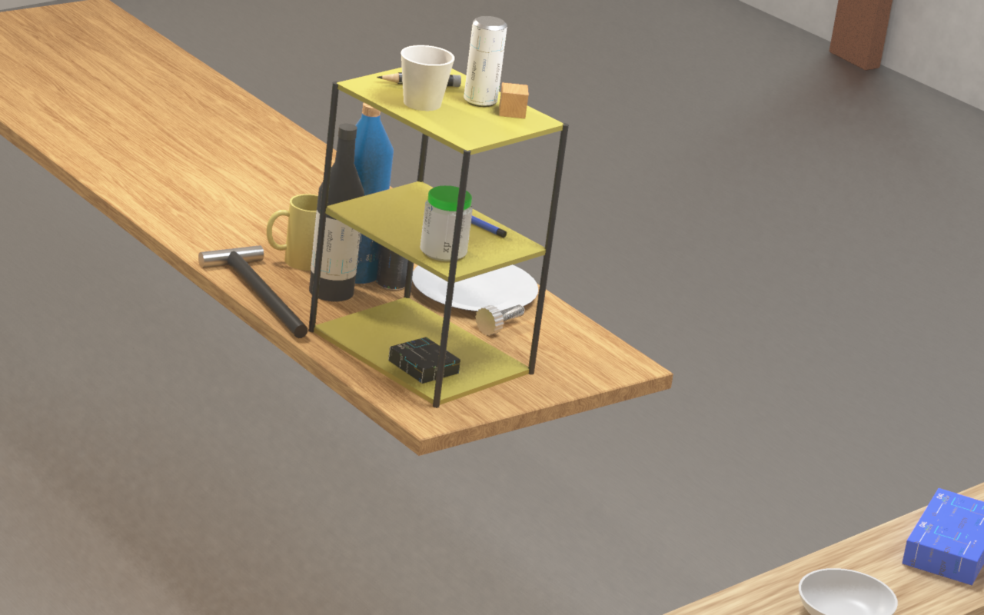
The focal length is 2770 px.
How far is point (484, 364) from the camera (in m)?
4.467
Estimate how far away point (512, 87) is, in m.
4.289
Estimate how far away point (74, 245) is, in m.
6.117
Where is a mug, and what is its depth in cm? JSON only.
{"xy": [297, 231], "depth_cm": 469.4}
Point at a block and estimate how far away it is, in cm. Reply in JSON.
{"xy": [513, 101], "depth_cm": 427.3}
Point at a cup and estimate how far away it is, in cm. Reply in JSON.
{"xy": [425, 76], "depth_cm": 423.3}
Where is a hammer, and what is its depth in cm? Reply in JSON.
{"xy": [254, 281], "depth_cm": 460.8}
